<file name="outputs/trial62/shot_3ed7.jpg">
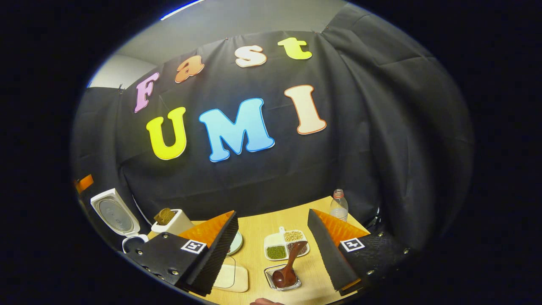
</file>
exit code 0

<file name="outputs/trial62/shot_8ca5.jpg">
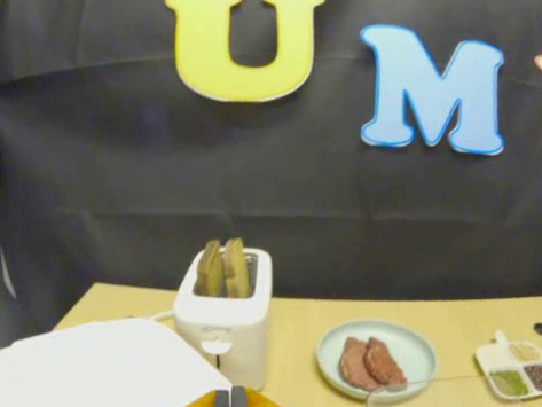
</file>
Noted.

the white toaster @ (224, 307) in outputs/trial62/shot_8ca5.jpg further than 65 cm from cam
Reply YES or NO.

NO

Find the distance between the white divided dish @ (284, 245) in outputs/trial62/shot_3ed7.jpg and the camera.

38.5 cm from the camera.

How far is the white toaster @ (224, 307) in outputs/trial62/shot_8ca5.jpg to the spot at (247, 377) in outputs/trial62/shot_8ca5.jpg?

approx 14.4 cm

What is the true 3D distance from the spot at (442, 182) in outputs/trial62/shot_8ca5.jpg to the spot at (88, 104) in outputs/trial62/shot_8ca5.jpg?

It comes to 88.6 cm.

